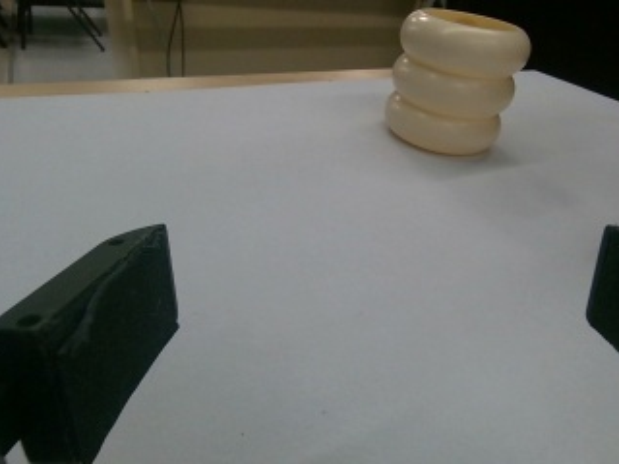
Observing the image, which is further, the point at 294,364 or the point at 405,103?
the point at 405,103

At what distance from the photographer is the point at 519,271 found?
0.234 meters

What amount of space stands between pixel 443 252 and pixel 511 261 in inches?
1.60

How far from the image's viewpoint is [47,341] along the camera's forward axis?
0.058m

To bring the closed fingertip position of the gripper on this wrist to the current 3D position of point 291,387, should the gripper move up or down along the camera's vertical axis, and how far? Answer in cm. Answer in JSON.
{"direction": "down", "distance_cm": 5.9}

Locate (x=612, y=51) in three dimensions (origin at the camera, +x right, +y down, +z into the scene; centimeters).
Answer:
(49.9, -29.8, 65.5)

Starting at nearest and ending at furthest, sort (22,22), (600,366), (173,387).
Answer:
(173,387) → (600,366) → (22,22)

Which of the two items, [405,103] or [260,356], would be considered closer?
[260,356]

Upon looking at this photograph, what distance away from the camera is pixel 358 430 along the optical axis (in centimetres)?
15.2

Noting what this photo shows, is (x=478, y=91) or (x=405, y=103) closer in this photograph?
(x=478, y=91)

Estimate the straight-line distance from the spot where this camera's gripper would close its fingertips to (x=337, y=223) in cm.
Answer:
14.6

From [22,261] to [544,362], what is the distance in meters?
0.246

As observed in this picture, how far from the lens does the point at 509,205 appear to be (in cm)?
29.4

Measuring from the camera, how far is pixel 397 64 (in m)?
0.347

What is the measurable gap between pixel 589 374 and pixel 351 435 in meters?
0.114

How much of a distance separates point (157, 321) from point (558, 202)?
311 millimetres

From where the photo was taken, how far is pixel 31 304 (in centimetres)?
6.3

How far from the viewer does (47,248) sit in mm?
215

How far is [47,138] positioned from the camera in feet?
1.005

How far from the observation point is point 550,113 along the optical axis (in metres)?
0.477

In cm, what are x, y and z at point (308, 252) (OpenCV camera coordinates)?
(0.0, 1.1, 23.1)

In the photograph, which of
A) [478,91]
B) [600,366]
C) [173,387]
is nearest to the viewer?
[173,387]

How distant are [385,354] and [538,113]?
1.387ft

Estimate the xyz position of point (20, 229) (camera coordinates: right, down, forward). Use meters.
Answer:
(-0.149, -0.002, 0.225)

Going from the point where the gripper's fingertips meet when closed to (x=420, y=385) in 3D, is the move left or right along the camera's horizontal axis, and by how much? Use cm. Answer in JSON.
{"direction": "right", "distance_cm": 2.8}

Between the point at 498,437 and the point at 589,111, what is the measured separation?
1.644 ft

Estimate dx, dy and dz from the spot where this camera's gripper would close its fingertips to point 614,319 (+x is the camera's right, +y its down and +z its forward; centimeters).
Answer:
(4.7, 1.6, -2.7)
